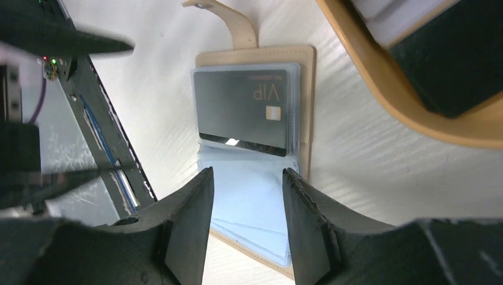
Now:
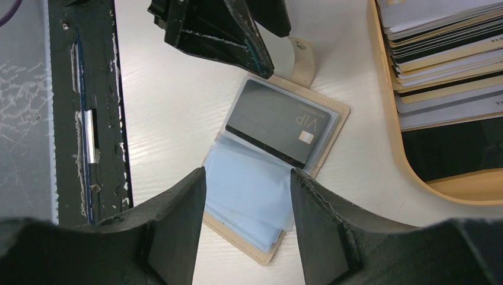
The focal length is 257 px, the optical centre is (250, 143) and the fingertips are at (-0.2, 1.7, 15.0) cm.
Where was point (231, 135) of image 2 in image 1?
[207, 142]
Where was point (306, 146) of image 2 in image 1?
[278, 124]
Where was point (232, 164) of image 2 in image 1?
[221, 174]
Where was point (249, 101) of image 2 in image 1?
[204, 98]
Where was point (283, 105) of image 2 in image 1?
[235, 85]
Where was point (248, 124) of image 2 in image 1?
[215, 124]
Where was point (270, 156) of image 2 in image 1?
[250, 152]
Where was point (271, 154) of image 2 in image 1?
[249, 149]
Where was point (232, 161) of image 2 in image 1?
[220, 171]
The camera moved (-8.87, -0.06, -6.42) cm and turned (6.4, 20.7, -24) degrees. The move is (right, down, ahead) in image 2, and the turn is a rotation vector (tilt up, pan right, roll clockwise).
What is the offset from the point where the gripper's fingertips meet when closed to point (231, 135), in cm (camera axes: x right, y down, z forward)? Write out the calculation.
In image 1: (207, 142)
Lens distortion: small
Corrected for the turn = (207, 142) rotated by (-6.4, -20.7, 24) degrees = (102, 131)
Shift in x = 102 - 231 = -129 px
Pixels from centre = 102 - 250 = -148 px
Depth = (focal length * move right - pixels from centre * move ahead) / shift = (257 * (-8.87) - (-148) * (-6.42)) / (-129) = (-2279.59 - 950.16) / (-129) = -3229.75 / (-129) = 25.0 cm
Right of the camera = (x - centre x) * depth / focal length = (231 - 250) * 25.0 / 257 = -1.8 cm
Down from the camera = (y - centre y) * depth / focal length = (135 - 143) * 25.0 / 257 = -0.8 cm
From the fingertips = (right, down, depth) - fingertips = (-1.8, -0.8, 25.0) - (-0.2, 1.7, 15.0) = (-1.6, -2.5, 10.0) cm
Between the fingers? no
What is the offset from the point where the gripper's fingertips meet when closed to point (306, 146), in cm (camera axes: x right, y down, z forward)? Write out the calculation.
In image 1: (278, 124)
Lens distortion: small
Corrected for the turn = (278, 124) rotated by (-6.4, -20.7, 24) degrees = (186, 146)
Shift in x = 186 - 306 = -120 px
Pixels from centre = 186 - 250 = -64 px
Depth = (focal length * move right - pixels from centre * move ahead) / shift = (257 * (-8.87) - (-64) * (-6.42)) / (-120) = (-2279.59 - 410.88) / (-120) = -2690.47 / (-120) = 22.4 cm
Right of the camera = (x - centre x) * depth / focal length = (306 - 250) * 22.4 / 257 = 4.9 cm
Down from the camera = (y - centre y) * depth / focal length = (146 - 143) * 22.4 / 257 = 0.3 cm
From the fingertips = (right, down, depth) - fingertips = (4.9, 0.3, 22.4) - (-0.2, 1.7, 15.0) = (5.1, -1.4, 7.4) cm
Between the fingers? no
